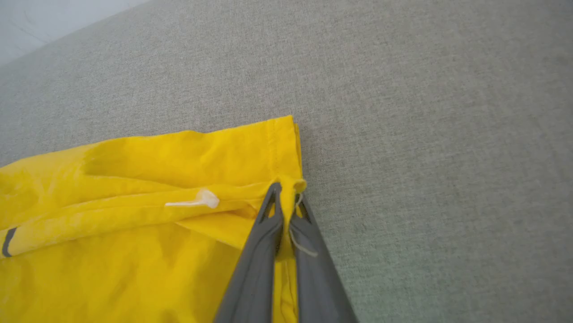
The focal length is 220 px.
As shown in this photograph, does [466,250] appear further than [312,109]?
No

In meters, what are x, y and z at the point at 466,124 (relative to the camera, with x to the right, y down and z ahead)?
(0.108, -0.021, 0.129)

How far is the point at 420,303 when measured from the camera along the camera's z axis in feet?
0.36

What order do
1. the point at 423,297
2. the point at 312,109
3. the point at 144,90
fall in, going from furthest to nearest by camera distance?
the point at 144,90, the point at 312,109, the point at 423,297

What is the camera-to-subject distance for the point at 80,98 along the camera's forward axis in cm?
21.5

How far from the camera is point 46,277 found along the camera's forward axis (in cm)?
14.2

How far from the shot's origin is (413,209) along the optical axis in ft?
0.39

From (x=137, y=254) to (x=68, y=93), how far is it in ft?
0.69

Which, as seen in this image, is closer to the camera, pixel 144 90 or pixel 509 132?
pixel 509 132

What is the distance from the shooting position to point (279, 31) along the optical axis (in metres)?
0.19

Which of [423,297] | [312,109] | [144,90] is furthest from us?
[144,90]

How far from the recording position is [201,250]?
0.12 meters

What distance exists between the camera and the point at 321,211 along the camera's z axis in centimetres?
12.9

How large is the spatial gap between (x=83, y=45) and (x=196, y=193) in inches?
11.78

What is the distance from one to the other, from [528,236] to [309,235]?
124 mm

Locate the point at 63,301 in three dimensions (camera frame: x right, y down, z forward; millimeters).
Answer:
(-146, 93, 136)

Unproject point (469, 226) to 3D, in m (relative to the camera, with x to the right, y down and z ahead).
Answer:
(0.097, 0.035, 0.113)

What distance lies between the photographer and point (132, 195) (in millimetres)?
133

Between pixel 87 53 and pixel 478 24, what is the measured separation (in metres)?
0.39

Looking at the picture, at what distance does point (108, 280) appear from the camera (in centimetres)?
13.3

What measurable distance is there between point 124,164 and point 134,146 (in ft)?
0.05
